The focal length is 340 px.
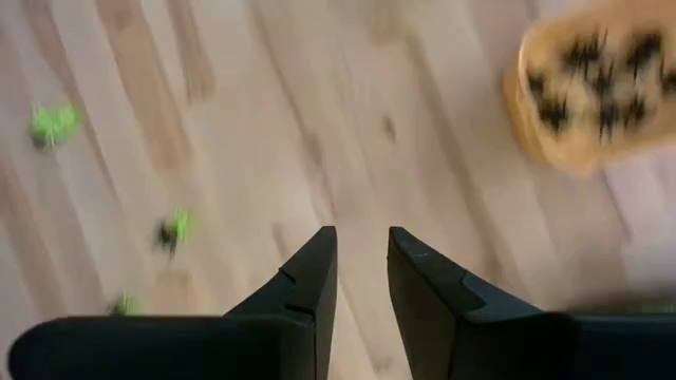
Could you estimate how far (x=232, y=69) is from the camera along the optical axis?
303 mm

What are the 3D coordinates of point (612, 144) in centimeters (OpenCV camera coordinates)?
(20.9, -3.4, 25.7)

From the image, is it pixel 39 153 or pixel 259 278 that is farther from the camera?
pixel 39 153

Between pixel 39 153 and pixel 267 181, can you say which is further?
pixel 39 153

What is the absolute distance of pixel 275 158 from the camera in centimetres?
30.1

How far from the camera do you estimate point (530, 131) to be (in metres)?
0.24

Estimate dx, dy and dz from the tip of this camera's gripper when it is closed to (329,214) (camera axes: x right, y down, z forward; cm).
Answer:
(-1.6, 0.4, 18.8)

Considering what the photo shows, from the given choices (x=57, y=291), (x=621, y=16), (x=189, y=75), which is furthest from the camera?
(x=57, y=291)

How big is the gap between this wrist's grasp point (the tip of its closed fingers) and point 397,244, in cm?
1.8

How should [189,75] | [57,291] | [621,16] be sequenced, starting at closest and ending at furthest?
[621,16], [189,75], [57,291]

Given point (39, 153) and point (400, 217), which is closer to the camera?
point (400, 217)

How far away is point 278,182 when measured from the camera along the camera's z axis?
30.1cm

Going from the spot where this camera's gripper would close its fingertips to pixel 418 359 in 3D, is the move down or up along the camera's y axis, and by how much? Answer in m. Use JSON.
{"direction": "down", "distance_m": 0.022}

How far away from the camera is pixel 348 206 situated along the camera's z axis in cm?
29.5

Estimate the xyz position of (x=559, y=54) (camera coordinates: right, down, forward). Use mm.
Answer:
(174, -105, 265)

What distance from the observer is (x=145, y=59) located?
312mm

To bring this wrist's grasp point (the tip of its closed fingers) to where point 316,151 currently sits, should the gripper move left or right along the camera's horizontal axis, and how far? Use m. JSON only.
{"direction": "left", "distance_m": 0.027}

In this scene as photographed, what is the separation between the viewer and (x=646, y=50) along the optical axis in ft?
0.84

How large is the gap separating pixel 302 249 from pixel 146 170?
28.5cm

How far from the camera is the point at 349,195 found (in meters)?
0.29

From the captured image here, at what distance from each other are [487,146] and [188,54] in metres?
0.27

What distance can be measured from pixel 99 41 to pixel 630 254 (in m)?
0.49

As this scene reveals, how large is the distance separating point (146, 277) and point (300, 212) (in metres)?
0.16

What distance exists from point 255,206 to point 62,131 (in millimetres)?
202

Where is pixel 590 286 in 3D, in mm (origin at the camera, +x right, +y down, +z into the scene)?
(206, 79, 274)

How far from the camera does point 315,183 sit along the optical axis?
0.976 feet

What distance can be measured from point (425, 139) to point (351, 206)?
0.08 m
